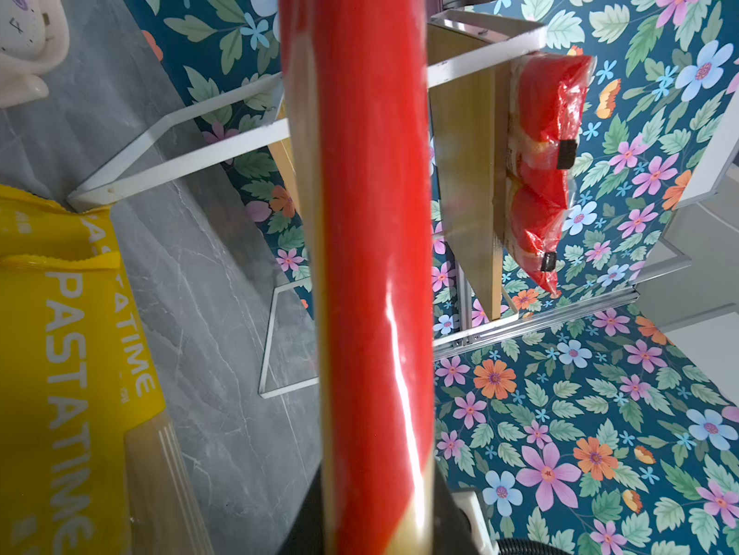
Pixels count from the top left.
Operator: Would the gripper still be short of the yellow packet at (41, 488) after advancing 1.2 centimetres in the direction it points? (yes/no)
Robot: Yes
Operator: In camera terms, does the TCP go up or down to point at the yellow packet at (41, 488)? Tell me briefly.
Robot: Down, in its own frame.
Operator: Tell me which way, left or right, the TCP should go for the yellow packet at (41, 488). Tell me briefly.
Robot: Left, as far as I can tell.
